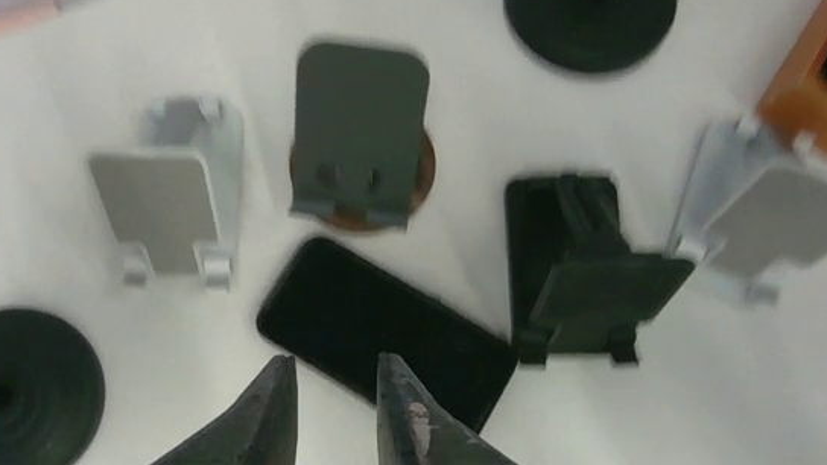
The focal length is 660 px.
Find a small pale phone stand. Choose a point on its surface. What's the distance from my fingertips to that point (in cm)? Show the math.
Where the fingertips would meet: pixel (334, 367), depth ≈ 14.9 cm
Small pale phone stand: pixel (169, 184), depth ≈ 34.7 cm
Ahead = object depth - fingertip depth = 34.7 - 14.9 = 19.8 cm
Right of the fingertips ≈ -9.0 cm
Down from the fingertips ≈ -7.1 cm
Straight-line distance = sqrt(ahead^2 + right^2 + down^2) = sqrt(19.8^2 + (-9.0)^2 + (-7.1)^2) = 22.9 cm
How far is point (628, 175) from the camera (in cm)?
42.0
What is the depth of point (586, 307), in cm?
34.5
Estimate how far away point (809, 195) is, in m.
0.325
